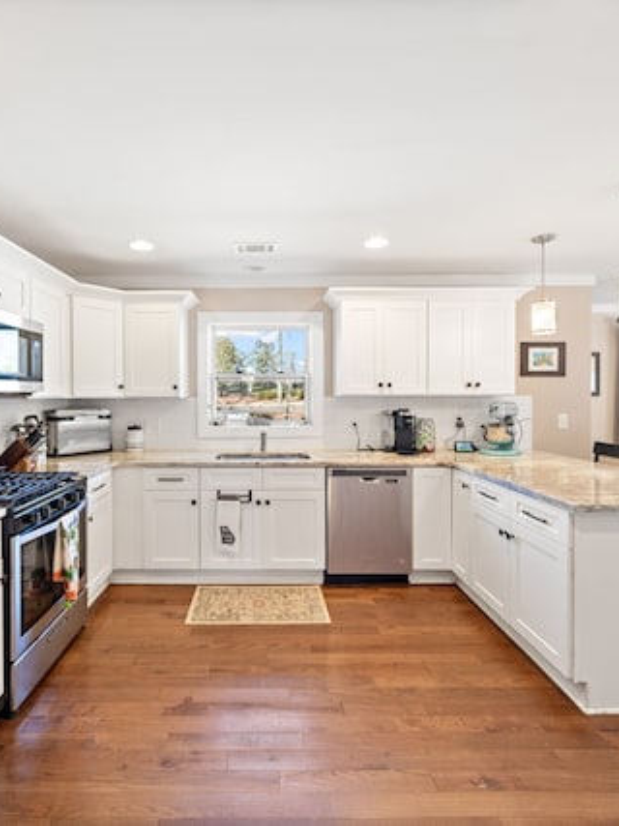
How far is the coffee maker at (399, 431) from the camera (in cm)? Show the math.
Edges: (401, 408), (401, 454)
True size ≈ 37.2 cm
Apparent size = 454 - 408 = 46 px
Focal length ≈ 500 px
Depth = focal length * true size / apparent size = 500 * 37.2 / 46 = 404.3 cm
